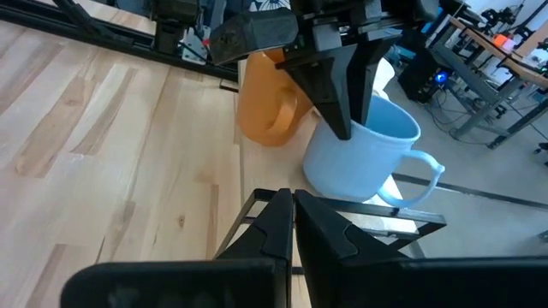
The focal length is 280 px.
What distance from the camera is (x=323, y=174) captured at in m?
0.264

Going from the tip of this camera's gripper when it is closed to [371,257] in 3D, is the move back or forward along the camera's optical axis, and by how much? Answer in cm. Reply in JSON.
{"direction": "back", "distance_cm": 5.0}

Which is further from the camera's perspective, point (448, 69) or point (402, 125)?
point (448, 69)

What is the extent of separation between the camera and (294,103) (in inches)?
10.37

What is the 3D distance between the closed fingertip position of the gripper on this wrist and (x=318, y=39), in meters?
0.112

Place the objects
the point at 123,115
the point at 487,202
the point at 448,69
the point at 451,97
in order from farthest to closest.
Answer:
the point at 451,97, the point at 448,69, the point at 487,202, the point at 123,115

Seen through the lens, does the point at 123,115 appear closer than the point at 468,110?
Yes

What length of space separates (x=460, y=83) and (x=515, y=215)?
1748 mm

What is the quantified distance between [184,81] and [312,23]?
0.460 metres

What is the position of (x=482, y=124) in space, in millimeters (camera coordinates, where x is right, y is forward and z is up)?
(2330, 3049, 307)

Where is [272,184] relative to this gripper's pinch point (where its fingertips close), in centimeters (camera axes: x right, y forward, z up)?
(-1.0, 16.6, -1.3)

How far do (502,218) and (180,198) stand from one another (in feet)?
9.108

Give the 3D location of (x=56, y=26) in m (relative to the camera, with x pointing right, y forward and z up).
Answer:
(-0.412, 0.525, 0.239)

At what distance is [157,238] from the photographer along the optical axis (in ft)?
1.127

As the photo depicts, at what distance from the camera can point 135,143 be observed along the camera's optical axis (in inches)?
16.89

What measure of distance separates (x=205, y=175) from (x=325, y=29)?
31.5 cm

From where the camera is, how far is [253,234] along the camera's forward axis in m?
0.069

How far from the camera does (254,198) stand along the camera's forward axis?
0.217m

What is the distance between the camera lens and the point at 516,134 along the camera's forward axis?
12.113 ft

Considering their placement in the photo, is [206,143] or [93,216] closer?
[93,216]

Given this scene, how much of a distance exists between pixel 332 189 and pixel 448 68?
354.2cm

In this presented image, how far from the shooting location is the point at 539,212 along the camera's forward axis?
8.301 feet

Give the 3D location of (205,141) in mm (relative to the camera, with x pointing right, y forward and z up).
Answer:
(-117, 483, 18)

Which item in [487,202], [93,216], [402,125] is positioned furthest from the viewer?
[487,202]

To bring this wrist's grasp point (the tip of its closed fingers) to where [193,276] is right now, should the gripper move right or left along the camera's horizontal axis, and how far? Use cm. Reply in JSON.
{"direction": "left", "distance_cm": 2.0}

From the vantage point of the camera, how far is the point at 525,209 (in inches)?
97.47

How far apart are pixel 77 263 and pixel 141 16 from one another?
24.01 inches
